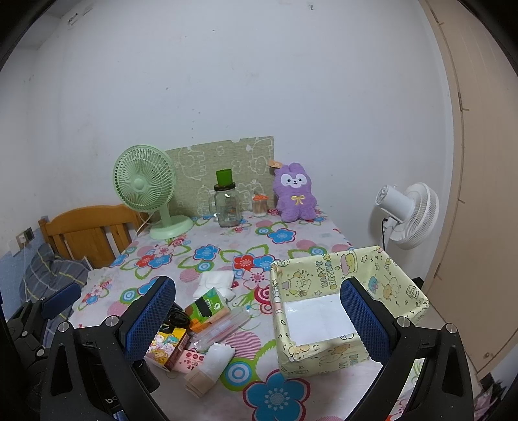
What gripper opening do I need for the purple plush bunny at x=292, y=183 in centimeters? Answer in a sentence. The true width of the purple plush bunny at x=292, y=183 is 11.8 centimeters.
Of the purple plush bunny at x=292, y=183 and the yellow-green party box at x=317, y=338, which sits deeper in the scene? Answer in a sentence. Ranking the purple plush bunny at x=292, y=183 and the yellow-green party box at x=317, y=338 by depth, the farther comes out as the purple plush bunny.
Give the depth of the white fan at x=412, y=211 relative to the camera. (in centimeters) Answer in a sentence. From the lens, the white fan at x=412, y=211 is about 59.9 centimeters away.
